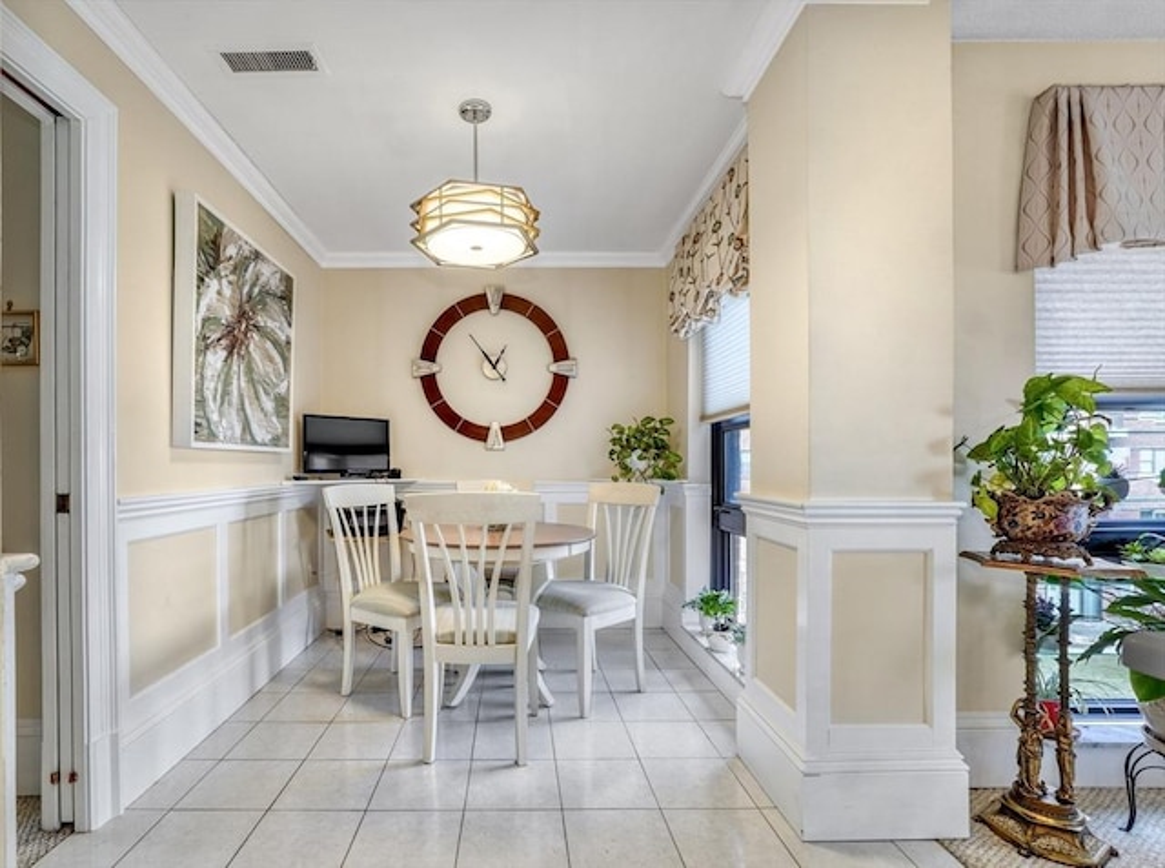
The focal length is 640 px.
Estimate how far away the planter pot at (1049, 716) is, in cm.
202.3
